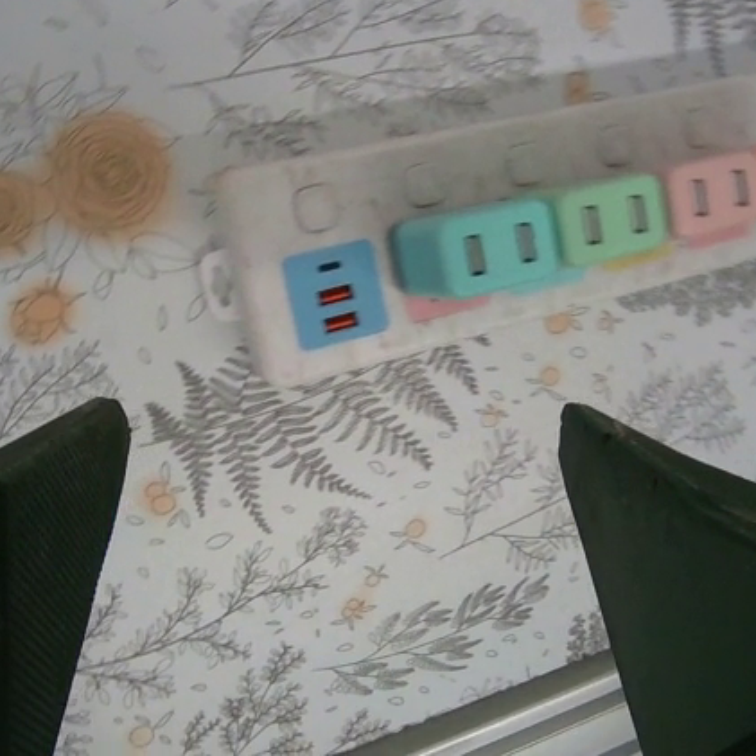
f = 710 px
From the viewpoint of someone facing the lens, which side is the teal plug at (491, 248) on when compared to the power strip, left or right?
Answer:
Left.
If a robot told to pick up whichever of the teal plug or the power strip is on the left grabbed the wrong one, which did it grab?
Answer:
The teal plug.
